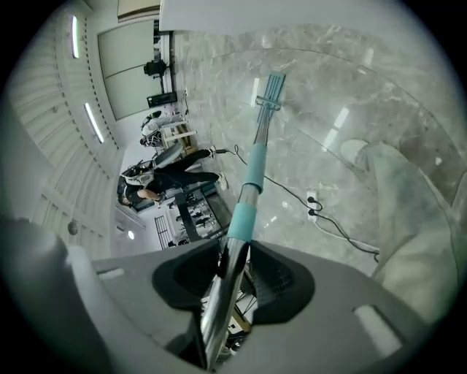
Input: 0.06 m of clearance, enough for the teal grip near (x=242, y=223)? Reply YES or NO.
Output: YES
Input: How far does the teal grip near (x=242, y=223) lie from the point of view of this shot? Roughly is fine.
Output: Around 11 cm
